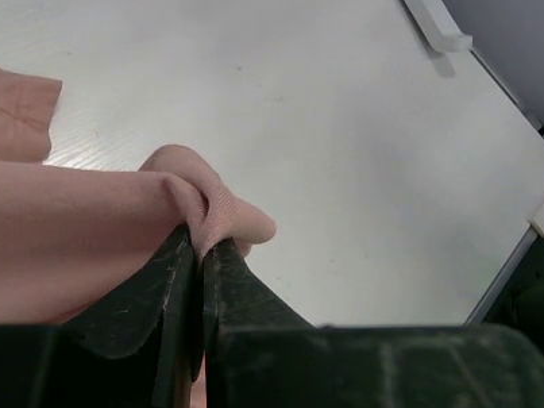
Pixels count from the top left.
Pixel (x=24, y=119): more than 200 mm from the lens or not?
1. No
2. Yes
2.
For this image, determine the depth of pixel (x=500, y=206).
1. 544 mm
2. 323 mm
1.
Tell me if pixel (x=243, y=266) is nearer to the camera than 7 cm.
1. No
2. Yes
1.
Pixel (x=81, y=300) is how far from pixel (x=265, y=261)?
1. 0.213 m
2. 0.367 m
1.
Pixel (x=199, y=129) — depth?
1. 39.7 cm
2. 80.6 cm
1.
